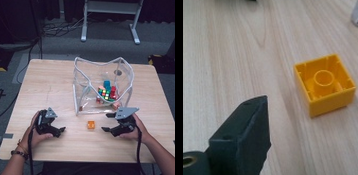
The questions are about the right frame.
For this image, is the camera closer to the spot at pixel (330, 105) or not, when compared with the spot at pixel (210, 105)?
yes
Quick check: how far is the yellow brick @ (325, 85) from the spot at pixel (257, 132) in inches? Just the number.
2.8
I'd like to know which is nearer the camera: the spot at pixel (257, 132) or the spot at pixel (307, 174).
spot at pixel (257, 132)
What's the distance to the spot at pixel (319, 115) from the camera position in inches? Just the number.
6.1
Ranking the yellow brick @ (325, 85) and the spot at pixel (218, 143) by distance from the camera, which comes out farther?
yellow brick @ (325, 85)
The spot at pixel (303, 141) is how far from the camera in inches? Just the number.
5.7
